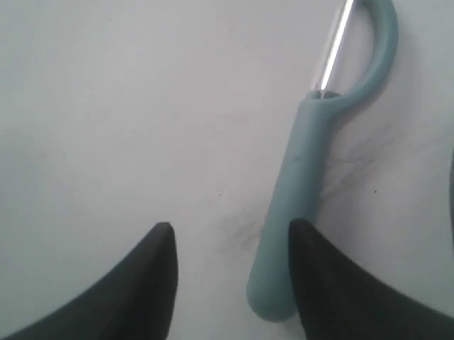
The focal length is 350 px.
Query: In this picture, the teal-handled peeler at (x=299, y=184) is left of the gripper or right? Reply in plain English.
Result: Relative to the gripper, the teal-handled peeler at (x=299, y=184) is on the right.
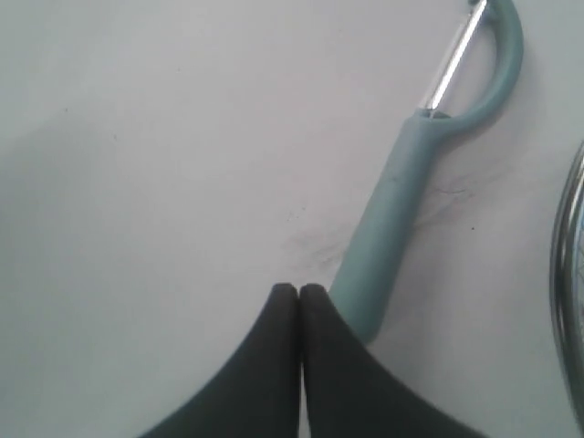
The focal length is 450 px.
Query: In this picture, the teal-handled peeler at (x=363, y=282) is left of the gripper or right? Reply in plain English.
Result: Relative to the gripper, the teal-handled peeler at (x=363, y=282) is on the right.
